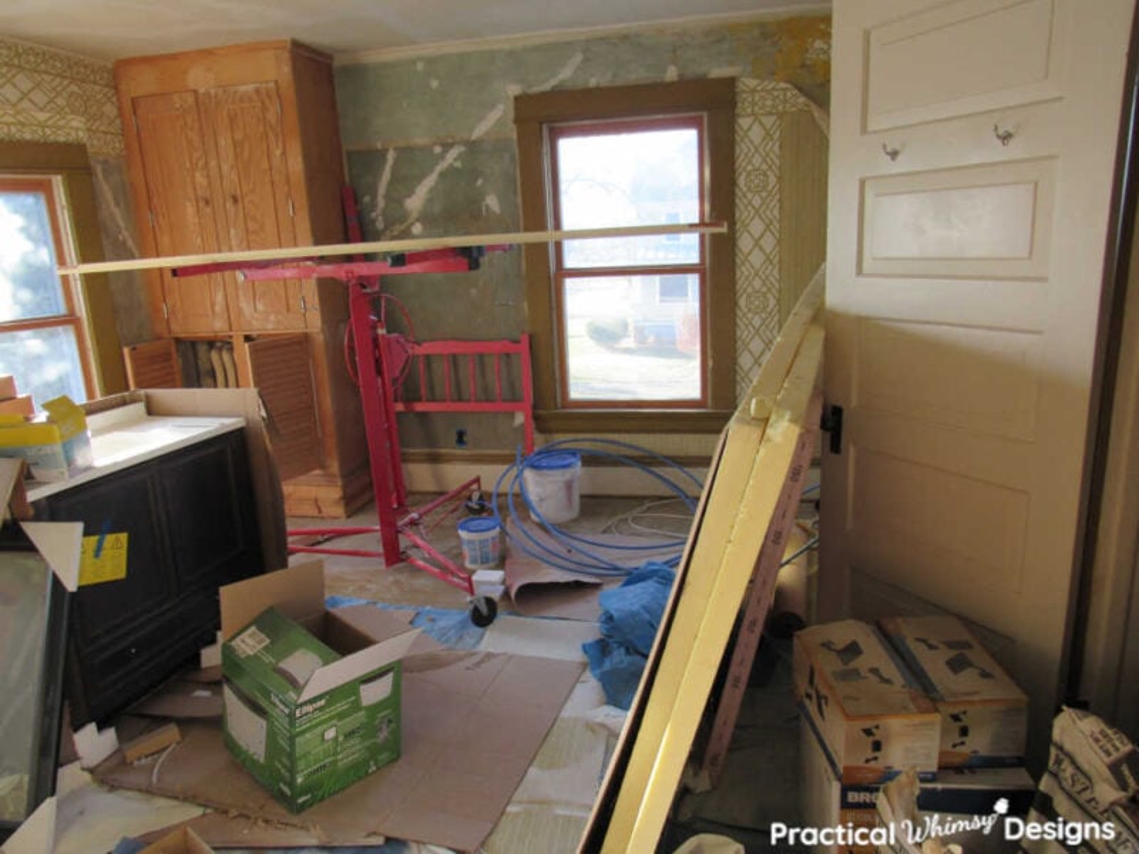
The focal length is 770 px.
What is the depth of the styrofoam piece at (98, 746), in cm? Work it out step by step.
Opposite edges: (73, 744), (119, 744)
True size ≈ 13.6 cm
Apparent size = 119 - 73 = 46 px
Distance = focal length × true size / apparent size = 770 × 13.6 / 46 = 227.7 cm
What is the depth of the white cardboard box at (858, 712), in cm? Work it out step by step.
Opposite edges: (825, 623), (903, 771)
True size ≈ 32.6 cm
Apparent size = √((903 - 825)² + (771 - 623)²) = 167 px
Distance = focal length × true size / apparent size = 770 × 32.6 / 167 = 150.3 cm
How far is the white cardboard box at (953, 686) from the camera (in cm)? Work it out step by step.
Opposite edges: (930, 614), (998, 763)
True size ≈ 32.2 cm
Apparent size = √((998 - 930)² + (763 - 614)²) = 164 px
Distance = focal length × true size / apparent size = 770 × 32.2 / 164 = 151.2 cm
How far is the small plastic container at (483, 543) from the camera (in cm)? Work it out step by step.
Opposite edges: (480, 516), (480, 570)
True size ≈ 24.0 cm
Apparent size = 570 - 516 = 54 px
Distance = focal length × true size / apparent size = 770 × 24.0 / 54 = 342.2 cm
